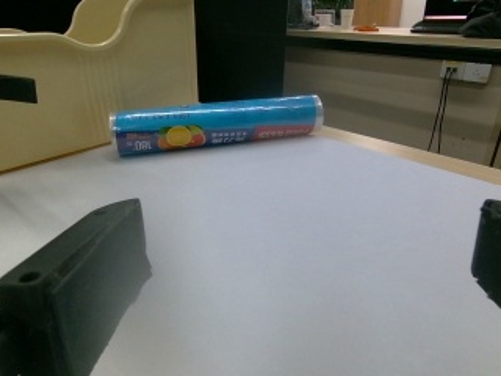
### So how long's the roll?
A) 487 mm
B) 290 mm
B

### How wide does the hand have to open to take the roll?
A) 27 mm
B) 41 mm
C) 91 mm
D) 61 mm
D

### What distance is there between the roll located at (216, 122) and the bin located at (71, 77)?
A) 77 mm
B) 187 mm
C) 120 mm
B

